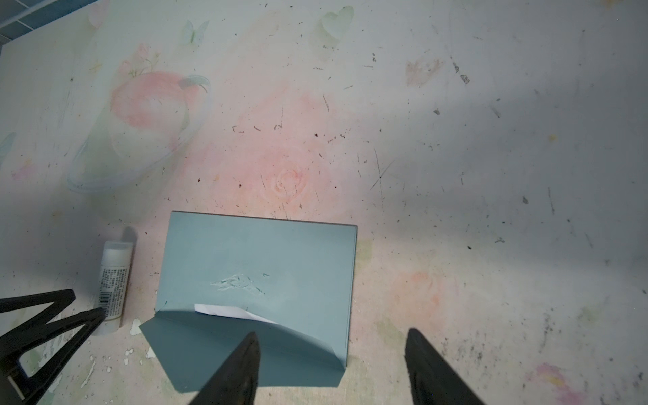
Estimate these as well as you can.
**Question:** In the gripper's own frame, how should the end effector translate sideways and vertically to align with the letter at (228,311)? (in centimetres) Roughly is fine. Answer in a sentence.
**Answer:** The alignment correction needed for the letter at (228,311) in the gripper's frame is 10 centimetres to the left and 10 centimetres down.

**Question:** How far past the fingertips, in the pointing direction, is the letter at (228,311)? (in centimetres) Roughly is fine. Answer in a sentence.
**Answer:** The letter at (228,311) lies ahead of the gripper tips, along the gripper axis, by 10 centimetres.

